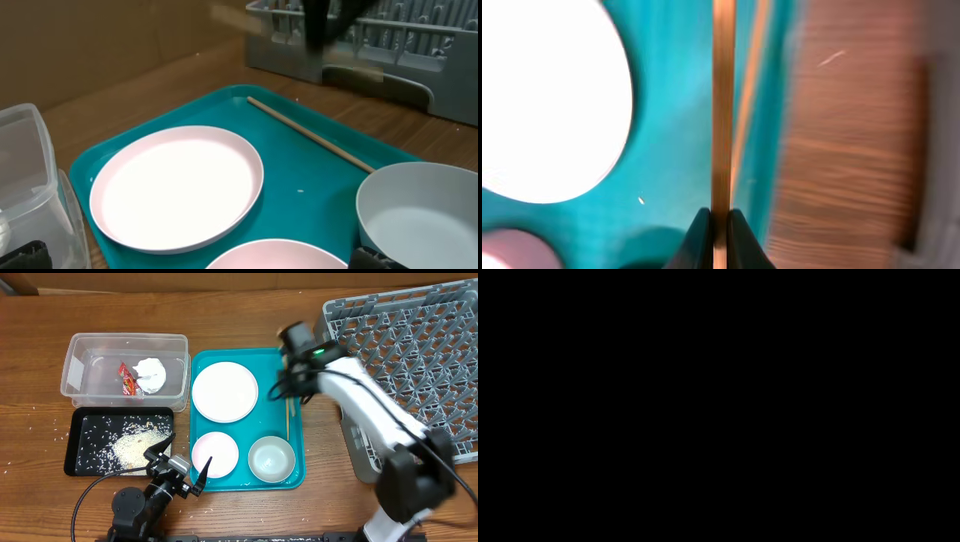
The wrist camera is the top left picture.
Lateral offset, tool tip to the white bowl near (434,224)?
About 7.9 inches to the right.
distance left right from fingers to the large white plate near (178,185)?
1.0 inches to the left or so.
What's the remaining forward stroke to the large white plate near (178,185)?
Approx. 8.7 inches.
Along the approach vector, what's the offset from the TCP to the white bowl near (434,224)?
5.4 inches.
